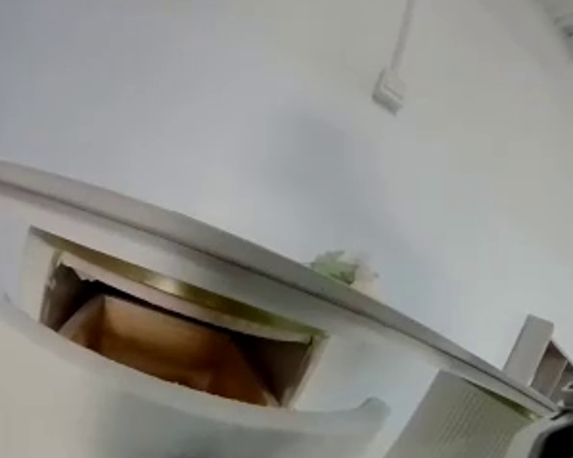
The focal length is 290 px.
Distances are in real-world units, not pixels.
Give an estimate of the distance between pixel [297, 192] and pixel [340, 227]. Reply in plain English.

Between pixel [297, 192] and pixel [340, 227], the distance is 15.0 centimetres.

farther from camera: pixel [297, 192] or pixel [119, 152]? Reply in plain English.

Out of pixel [297, 192] and pixel [119, 152], the one further from the camera is pixel [297, 192].

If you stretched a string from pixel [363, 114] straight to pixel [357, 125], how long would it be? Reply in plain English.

The distance separating pixel [363, 114] and pixel [357, 125] is roughly 4.2 centimetres.

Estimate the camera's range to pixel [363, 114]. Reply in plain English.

Pixel [363, 114] has a depth from the camera of 86.3 centimetres.

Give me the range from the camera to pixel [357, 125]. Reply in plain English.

From the viewpoint of this photo, pixel [357, 125] is 85.6 centimetres away.

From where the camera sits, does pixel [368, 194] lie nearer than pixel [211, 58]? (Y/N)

N

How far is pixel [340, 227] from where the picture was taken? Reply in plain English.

Seen from the camera, pixel [340, 227] lies at a depth of 83.3 centimetres.

